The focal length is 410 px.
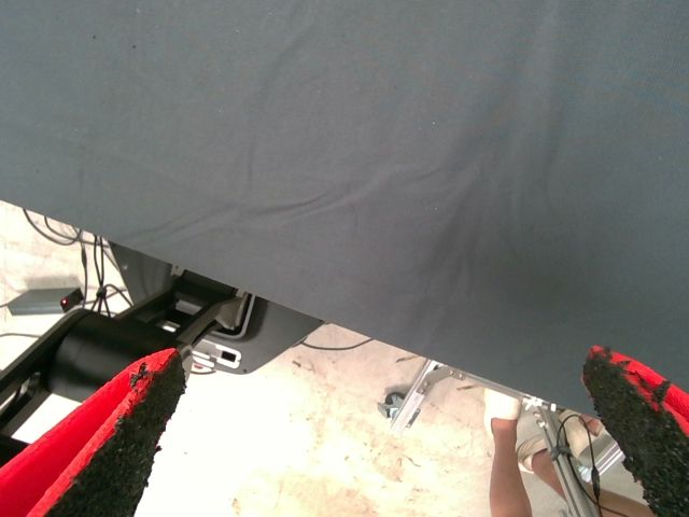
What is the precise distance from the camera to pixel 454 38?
0.804 feet

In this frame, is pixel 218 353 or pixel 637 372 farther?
pixel 218 353

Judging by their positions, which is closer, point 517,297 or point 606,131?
point 606,131

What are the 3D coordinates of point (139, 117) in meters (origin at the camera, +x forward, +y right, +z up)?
(0.279, -0.144, 0.092)

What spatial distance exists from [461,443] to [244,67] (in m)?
1.744

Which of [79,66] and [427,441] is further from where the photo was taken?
[427,441]

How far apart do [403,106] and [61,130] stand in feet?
0.780

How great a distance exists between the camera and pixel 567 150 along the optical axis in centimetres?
26.5

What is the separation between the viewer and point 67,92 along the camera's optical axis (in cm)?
27.6

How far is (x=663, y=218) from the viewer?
27.6 cm

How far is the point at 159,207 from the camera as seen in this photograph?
305mm

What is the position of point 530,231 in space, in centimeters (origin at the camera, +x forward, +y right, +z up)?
(28.9, 12.5, 1.5)

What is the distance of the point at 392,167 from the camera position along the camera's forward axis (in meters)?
0.280

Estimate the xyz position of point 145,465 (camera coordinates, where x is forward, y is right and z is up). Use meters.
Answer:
(0.081, -0.041, -0.042)

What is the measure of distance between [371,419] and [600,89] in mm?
1604

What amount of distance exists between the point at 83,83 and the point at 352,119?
0.181m

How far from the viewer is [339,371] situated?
1582mm

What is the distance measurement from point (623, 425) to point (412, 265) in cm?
22.6

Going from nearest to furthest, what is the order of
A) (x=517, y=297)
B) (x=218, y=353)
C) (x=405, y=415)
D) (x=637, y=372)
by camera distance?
(x=637, y=372), (x=517, y=297), (x=218, y=353), (x=405, y=415)

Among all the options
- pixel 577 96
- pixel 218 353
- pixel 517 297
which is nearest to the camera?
pixel 577 96

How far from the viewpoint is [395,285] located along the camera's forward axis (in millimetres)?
315

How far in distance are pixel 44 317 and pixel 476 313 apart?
1710mm

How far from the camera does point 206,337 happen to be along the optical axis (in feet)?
3.537
